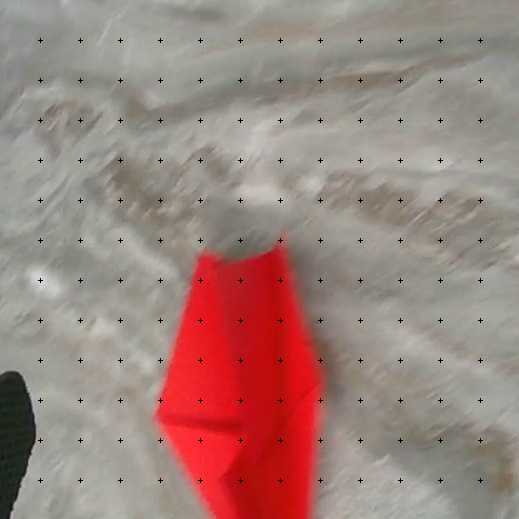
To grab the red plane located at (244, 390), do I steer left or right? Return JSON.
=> {"answer": "left"}
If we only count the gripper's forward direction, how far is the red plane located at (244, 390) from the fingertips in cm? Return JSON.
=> {"answer_cm": 16.2}
